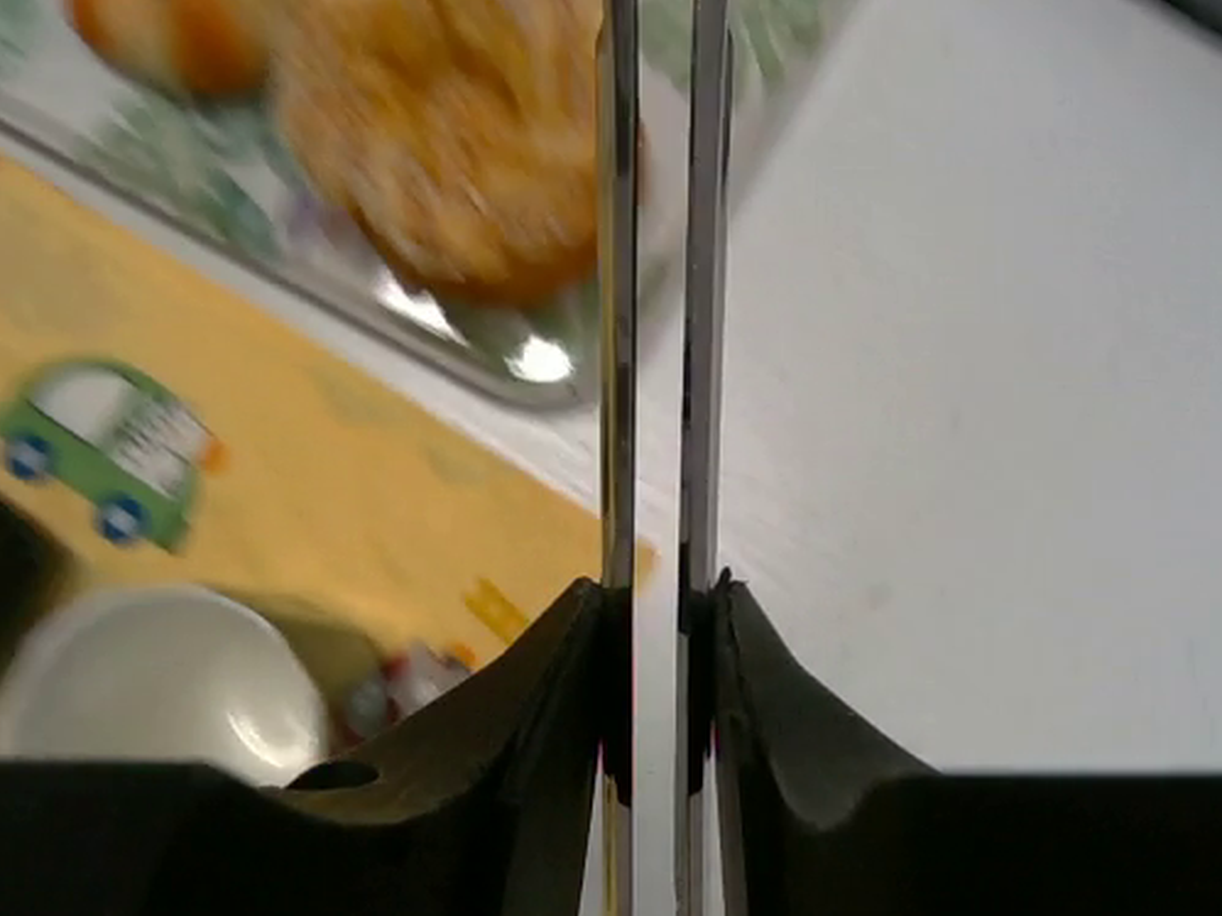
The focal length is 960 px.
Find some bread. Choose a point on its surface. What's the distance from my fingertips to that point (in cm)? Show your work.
Where the fingertips would meet: at (660, 601), depth ~ 14.9 cm
Bread: at (437, 64), depth ~ 31.2 cm
Forward = object depth - fingertip depth = 31.2 - 14.9 = 16.3 cm
Right of the fingertips ~ -8.0 cm
Down from the fingertips ~ -15.7 cm
Total distance = sqrt(forward**2 + right**2 + down**2) = sqrt(16.3**2 + (-8.0)**2 + (-15.7)**2) = 24.0 cm
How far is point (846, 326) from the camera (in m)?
0.395
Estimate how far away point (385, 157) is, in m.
0.302
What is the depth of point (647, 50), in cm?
39.6
